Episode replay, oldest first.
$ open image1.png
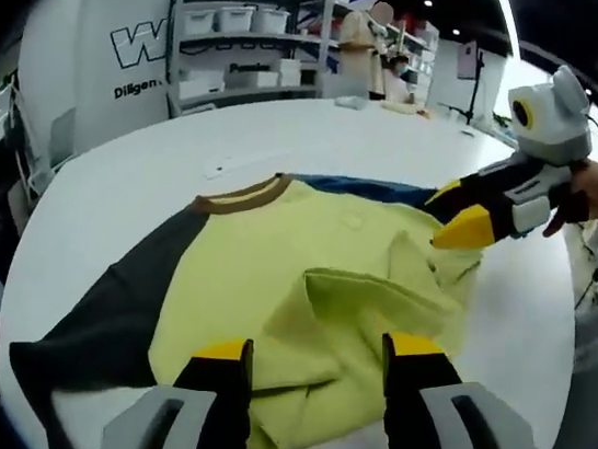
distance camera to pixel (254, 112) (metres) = 0.740
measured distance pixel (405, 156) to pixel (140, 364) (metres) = 0.574
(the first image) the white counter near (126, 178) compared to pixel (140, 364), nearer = pixel (140, 364)
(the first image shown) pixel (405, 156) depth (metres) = 0.479
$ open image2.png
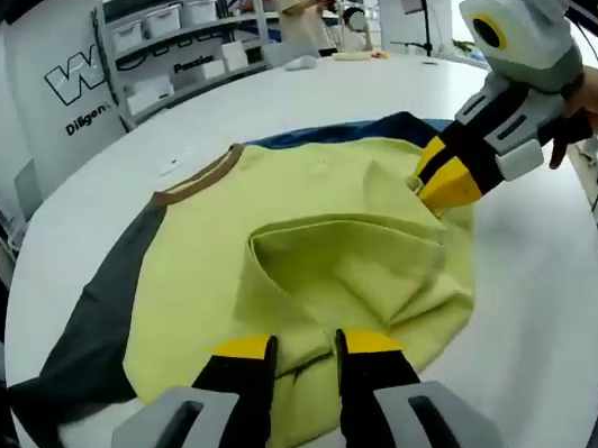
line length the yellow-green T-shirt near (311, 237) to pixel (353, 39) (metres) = 2.300
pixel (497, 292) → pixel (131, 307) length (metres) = 0.269
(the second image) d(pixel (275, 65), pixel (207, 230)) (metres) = 1.228
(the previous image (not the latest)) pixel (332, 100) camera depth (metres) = 1.090
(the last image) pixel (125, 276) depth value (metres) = 0.172
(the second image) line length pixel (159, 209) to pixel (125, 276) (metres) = 0.087
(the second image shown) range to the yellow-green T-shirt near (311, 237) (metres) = 0.121
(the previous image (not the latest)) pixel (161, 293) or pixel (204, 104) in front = pixel (161, 293)
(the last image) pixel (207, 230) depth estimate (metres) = 0.197
